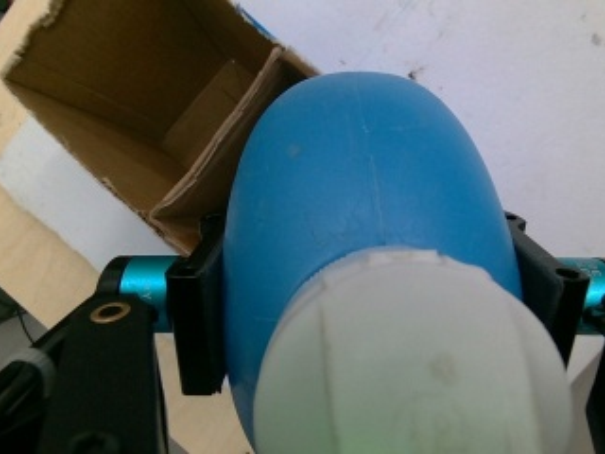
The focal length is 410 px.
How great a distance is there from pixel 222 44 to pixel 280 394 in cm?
26.5

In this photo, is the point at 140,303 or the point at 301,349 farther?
the point at 140,303

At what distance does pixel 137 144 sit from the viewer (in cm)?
26.9

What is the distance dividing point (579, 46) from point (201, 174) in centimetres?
31.8

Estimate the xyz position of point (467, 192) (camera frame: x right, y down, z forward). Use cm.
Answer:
(3.8, -0.8, 9.3)

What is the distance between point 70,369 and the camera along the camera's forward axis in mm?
67

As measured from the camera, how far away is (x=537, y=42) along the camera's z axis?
31.7 cm

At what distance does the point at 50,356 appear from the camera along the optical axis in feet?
0.265

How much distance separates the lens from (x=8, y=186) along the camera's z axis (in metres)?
0.374

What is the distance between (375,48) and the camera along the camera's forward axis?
332 millimetres

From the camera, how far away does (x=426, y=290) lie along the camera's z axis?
0.065 metres

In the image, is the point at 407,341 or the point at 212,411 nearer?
the point at 407,341

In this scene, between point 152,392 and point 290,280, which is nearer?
point 152,392

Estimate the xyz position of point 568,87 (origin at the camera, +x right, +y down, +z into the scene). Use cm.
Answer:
(21.1, -11.0, 31.3)

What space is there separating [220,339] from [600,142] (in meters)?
0.343

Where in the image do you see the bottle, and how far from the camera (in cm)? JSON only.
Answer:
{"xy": [365, 218], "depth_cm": 8.4}

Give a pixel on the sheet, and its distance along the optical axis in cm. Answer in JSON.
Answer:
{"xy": [583, 114], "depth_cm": 31.2}

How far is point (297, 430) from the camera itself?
0.059 meters

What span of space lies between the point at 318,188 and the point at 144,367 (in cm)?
4.8
